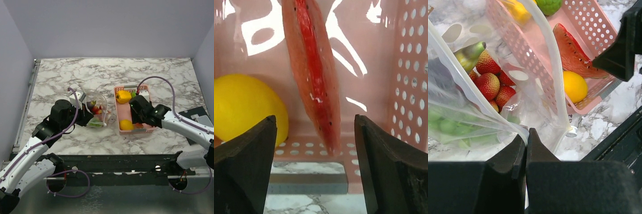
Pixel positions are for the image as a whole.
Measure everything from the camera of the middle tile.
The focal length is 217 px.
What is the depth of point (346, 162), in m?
0.200
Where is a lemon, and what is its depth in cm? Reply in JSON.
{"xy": [238, 108], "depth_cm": 17.8}
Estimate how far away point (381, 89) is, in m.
0.242
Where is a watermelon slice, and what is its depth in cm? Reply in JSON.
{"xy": [311, 69], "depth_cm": 17.6}
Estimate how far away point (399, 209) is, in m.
0.065
